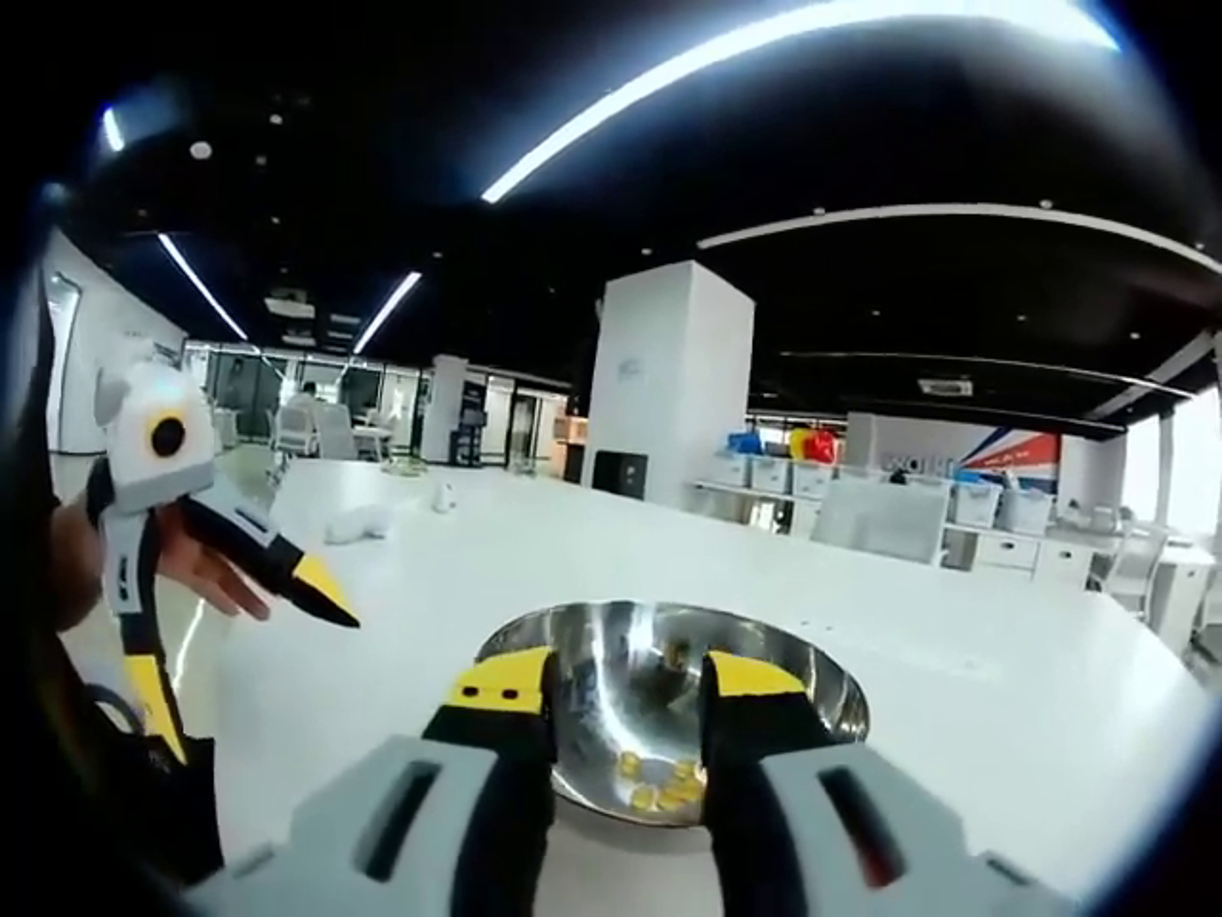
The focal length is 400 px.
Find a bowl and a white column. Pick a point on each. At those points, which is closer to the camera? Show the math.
Bowl: pixel (831, 692), depth ≈ 17.6 cm
White column: pixel (667, 383), depth ≈ 306.5 cm
Depths: 17.6 < 306.5
Closer: bowl
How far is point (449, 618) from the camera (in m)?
0.377
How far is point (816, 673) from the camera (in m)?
0.196
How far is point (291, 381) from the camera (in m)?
4.848
